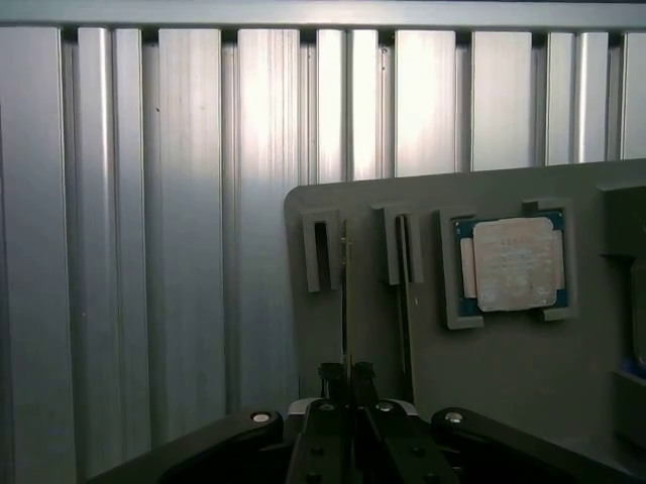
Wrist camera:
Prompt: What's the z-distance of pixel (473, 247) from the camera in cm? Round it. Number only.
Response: 18

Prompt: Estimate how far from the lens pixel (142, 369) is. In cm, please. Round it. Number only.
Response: 20

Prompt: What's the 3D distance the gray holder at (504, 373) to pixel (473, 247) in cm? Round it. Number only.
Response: 7

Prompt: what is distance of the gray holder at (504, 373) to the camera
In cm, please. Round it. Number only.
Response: 20

